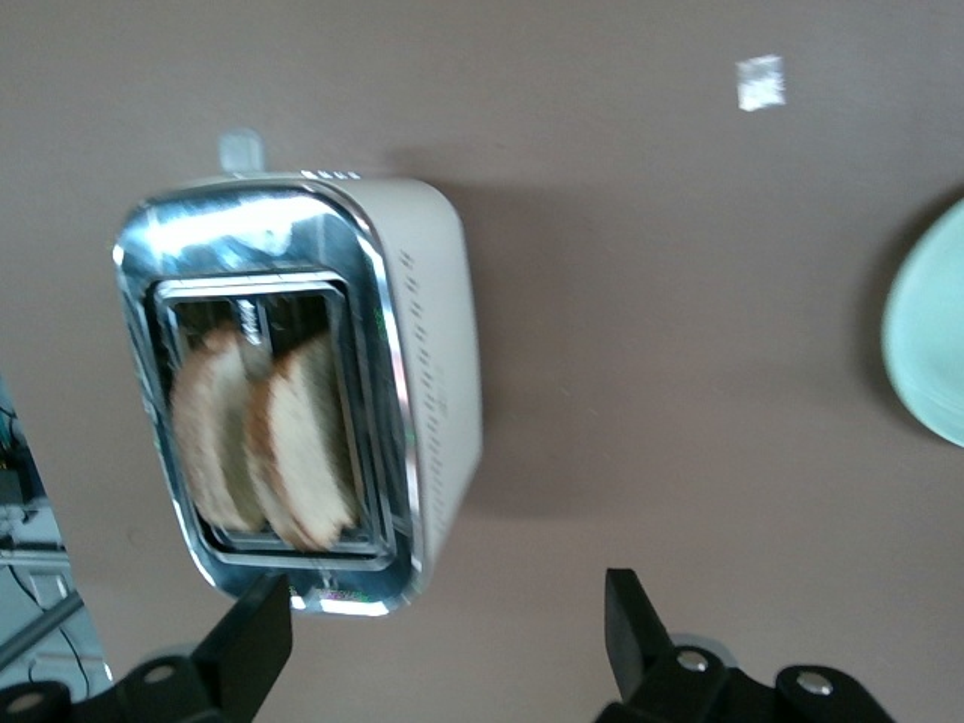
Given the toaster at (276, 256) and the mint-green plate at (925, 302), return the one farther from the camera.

The mint-green plate.

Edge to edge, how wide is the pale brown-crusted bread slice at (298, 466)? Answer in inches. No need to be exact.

~2 in.

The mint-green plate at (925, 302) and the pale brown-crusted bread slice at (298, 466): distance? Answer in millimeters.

~415 mm.

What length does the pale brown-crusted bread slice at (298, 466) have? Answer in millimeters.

~100 mm.

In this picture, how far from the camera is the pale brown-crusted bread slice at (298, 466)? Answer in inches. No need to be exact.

~11 in.

